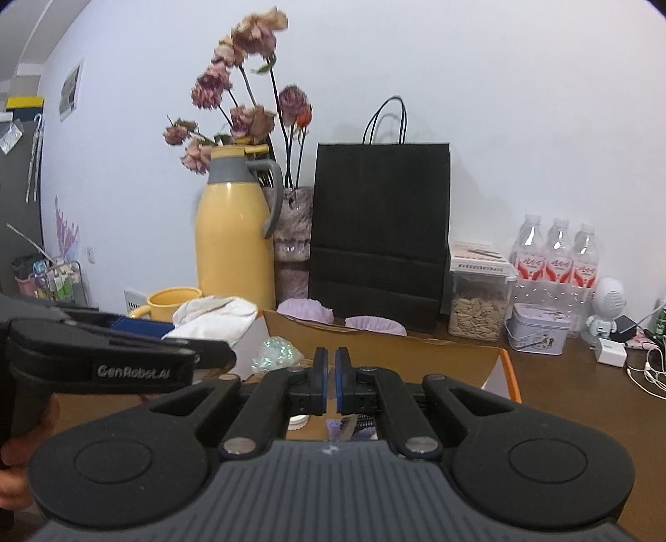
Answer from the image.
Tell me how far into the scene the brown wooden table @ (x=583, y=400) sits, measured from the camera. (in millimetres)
approx. 293mm
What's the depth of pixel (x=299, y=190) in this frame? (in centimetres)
approx. 58cm
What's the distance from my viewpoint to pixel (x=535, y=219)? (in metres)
approx. 0.47m
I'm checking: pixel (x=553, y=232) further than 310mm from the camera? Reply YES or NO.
YES
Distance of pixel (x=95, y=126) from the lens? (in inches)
approx. 40in
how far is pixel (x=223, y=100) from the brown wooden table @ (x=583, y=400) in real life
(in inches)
approx. 39in
